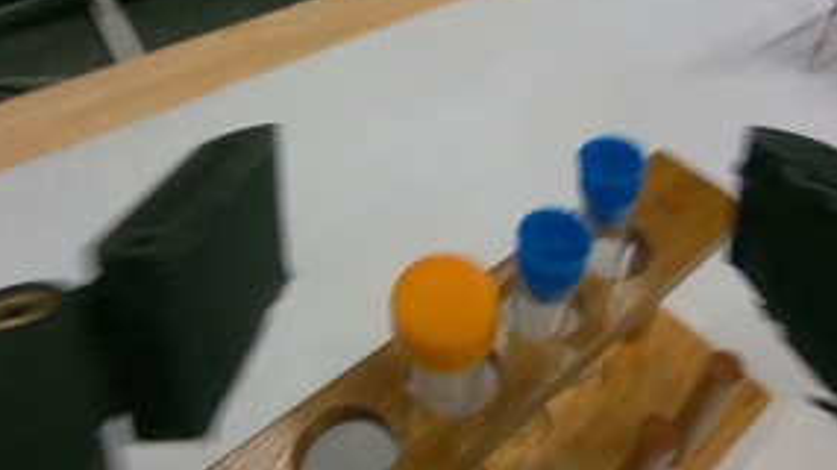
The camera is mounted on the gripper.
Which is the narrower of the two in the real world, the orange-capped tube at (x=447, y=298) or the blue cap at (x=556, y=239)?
blue cap
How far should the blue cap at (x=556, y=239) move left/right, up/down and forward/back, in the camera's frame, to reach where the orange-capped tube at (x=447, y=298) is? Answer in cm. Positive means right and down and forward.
[-2.3, 0.9, -1.6]
